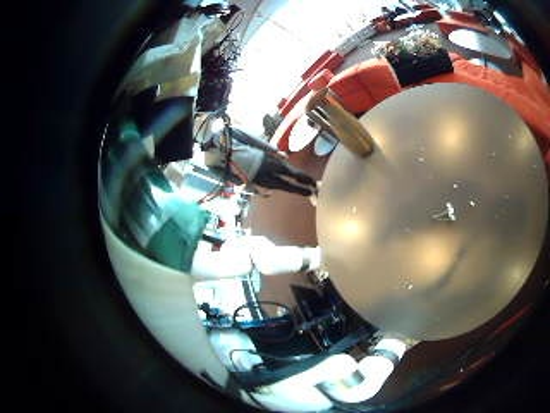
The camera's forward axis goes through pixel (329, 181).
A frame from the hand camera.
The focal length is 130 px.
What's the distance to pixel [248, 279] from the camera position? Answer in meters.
2.391

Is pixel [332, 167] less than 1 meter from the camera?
yes

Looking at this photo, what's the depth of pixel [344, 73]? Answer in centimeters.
125.1

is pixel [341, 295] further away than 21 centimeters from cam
yes

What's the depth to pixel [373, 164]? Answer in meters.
0.459

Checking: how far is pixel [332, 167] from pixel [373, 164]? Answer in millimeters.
210

